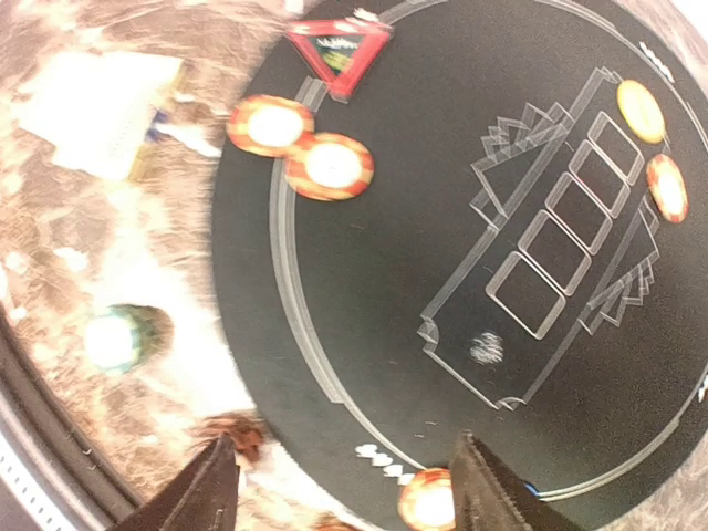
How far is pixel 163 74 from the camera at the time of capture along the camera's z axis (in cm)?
21.0

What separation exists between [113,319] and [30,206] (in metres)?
0.14

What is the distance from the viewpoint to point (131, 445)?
0.21 metres

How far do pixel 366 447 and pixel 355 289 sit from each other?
95 millimetres

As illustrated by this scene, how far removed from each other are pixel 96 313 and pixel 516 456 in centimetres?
29.1

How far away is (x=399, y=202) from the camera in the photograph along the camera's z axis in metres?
0.22

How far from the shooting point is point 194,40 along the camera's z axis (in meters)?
0.23

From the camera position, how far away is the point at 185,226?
0.725 ft

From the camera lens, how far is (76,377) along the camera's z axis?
21.1cm

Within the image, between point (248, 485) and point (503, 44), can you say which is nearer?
point (248, 485)

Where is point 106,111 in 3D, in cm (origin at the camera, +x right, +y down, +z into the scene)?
(-15.2, -9.9, 19.7)

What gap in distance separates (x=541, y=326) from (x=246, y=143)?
216 millimetres

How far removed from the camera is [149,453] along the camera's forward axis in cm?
20.8

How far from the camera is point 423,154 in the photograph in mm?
223

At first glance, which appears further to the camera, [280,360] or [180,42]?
[180,42]

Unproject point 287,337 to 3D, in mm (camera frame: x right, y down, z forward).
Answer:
(-33, 41, 213)

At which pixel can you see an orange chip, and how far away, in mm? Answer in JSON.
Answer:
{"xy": [667, 188], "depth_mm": 216}
